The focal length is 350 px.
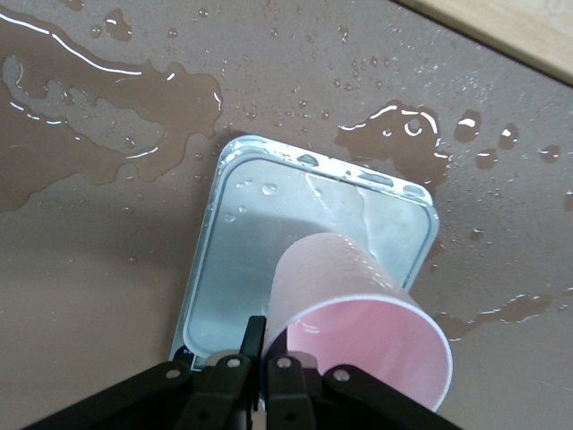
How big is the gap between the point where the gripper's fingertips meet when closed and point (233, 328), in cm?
7.3

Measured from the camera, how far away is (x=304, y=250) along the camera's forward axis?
18.6cm

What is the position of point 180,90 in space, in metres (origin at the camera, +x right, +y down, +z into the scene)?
(-0.066, -0.078, 0.209)

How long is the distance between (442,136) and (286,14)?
132 mm

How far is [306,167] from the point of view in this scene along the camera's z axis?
201 millimetres

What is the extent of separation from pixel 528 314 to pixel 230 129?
30.8 cm

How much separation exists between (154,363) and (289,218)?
17.7 centimetres

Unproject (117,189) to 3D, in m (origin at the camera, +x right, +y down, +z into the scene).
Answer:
(-0.112, -0.019, 0.226)

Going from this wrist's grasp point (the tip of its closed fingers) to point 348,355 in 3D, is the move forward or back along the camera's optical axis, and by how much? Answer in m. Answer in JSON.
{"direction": "forward", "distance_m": 0.025}

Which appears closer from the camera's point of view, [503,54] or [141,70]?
[141,70]

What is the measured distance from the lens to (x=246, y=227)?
206 millimetres

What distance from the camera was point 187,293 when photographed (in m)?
0.23

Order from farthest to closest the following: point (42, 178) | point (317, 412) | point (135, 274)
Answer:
point (135, 274) → point (42, 178) → point (317, 412)

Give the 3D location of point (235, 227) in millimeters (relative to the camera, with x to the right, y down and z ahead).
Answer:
(-32, 5, 205)

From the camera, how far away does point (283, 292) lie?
0.15 metres

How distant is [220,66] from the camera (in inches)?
8.17

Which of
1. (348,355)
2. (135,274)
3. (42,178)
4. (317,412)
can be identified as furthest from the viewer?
(135,274)

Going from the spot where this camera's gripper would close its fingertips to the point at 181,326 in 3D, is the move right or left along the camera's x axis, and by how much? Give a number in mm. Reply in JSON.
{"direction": "left", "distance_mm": 64}

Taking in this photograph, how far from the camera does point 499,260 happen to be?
28.7 centimetres

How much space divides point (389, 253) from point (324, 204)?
0.06 meters

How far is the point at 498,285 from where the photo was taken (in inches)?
11.66

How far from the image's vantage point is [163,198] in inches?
9.14

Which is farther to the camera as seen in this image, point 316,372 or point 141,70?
point 141,70

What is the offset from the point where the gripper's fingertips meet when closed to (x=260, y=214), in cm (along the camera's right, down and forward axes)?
(-0.7, -6.5, 4.0)

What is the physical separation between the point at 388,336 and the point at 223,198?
0.12m

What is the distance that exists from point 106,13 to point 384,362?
0.24 metres
